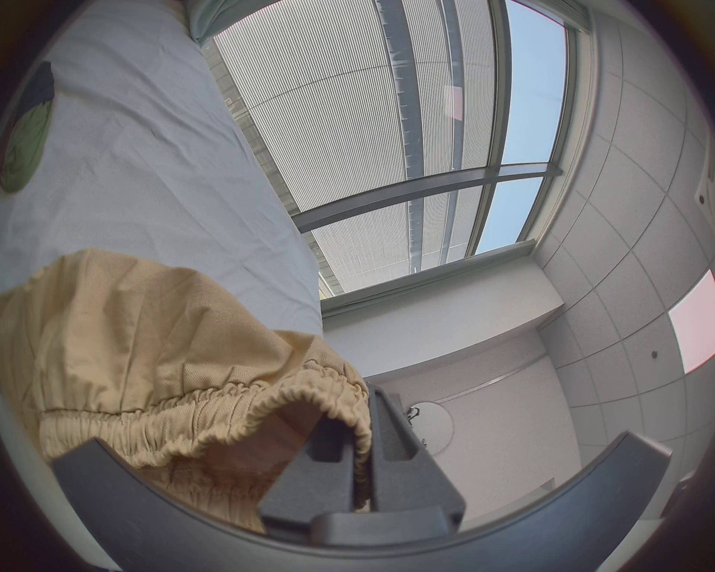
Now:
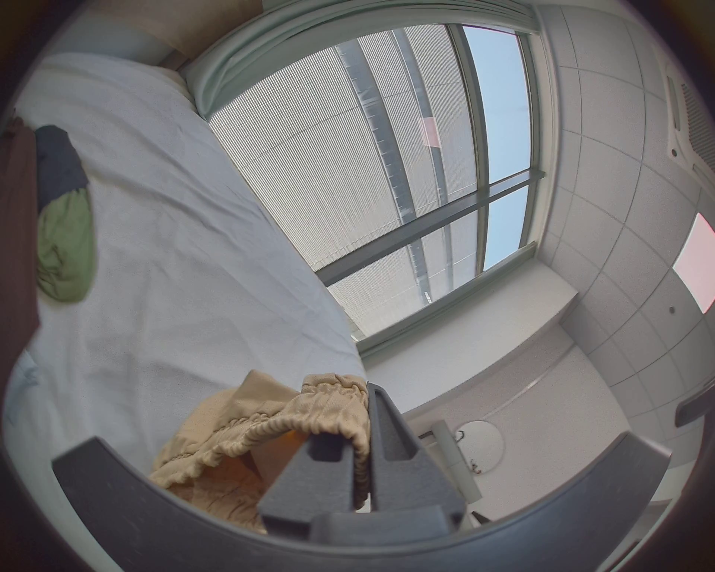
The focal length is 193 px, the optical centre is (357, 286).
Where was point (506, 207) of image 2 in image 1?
[514, 194]
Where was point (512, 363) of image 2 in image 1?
[481, 354]
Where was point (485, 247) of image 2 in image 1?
[482, 229]
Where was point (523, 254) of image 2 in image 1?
[519, 249]
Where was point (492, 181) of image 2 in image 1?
[504, 162]
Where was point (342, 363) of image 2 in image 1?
[294, 312]
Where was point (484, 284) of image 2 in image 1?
[472, 268]
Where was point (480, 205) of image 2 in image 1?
[486, 181]
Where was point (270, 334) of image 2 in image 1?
[196, 254]
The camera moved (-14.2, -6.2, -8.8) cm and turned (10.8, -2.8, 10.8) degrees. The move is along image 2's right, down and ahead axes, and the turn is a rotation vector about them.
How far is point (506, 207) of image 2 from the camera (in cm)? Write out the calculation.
Same point in image 1: (514, 194)
Lens distortion: too large to triangulate
Depth ≈ 169.4 cm
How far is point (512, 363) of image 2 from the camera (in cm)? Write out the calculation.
Same point in image 1: (481, 354)
Lens distortion: too large to triangulate
Depth ≈ 201.5 cm
